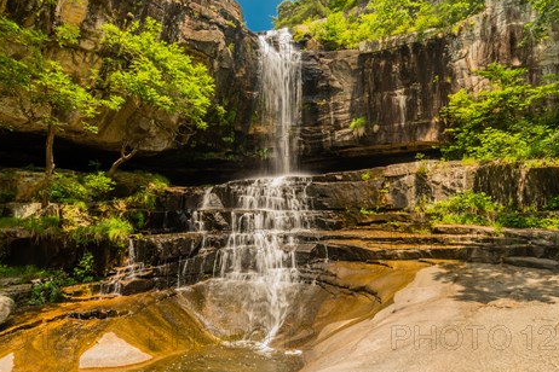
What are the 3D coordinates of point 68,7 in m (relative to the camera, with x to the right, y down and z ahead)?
(-6.83, -5.78, 10.30)

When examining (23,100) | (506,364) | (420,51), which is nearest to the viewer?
(506,364)

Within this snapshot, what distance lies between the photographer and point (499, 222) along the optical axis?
10.2m

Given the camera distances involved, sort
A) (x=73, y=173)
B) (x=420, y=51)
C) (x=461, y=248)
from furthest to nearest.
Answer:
1. (x=420, y=51)
2. (x=73, y=173)
3. (x=461, y=248)

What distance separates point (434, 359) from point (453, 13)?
17.3m

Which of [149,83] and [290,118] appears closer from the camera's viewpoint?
[149,83]

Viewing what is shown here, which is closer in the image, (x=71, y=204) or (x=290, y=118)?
(x=71, y=204)

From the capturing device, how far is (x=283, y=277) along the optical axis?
9505mm

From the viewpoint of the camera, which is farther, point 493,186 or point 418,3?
point 418,3

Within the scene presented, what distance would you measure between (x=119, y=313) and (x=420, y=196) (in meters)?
10.0

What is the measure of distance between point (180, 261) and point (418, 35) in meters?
14.7

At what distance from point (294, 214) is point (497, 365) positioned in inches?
356

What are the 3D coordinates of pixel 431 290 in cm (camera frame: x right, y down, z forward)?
(283, 195, 636)

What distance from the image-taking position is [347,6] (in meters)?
25.1

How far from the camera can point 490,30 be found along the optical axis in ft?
47.3

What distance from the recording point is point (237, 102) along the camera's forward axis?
17130 millimetres

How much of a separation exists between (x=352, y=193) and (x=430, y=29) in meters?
9.73

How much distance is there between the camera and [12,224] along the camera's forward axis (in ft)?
29.2

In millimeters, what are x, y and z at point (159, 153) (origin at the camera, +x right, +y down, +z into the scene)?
(-6071, -1625, 16385)

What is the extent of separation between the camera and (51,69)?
10.1m

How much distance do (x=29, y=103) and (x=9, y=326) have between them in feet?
24.1

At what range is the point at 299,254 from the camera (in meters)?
10.0

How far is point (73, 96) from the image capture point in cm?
891
